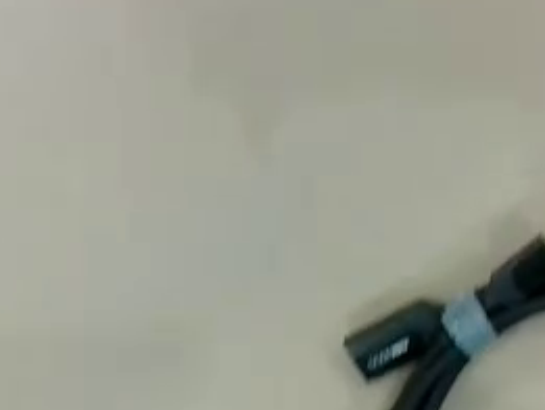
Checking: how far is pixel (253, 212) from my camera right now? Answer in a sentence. It's 0.264 meters away.
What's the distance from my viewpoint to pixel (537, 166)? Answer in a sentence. Pixel (537, 166) sits about 0.244 meters away.
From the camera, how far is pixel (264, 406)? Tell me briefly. Looks like 0.260 meters.
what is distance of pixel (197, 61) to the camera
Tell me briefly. 0.270 meters.
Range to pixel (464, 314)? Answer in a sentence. The camera is 0.231 meters from pixel (464, 314).
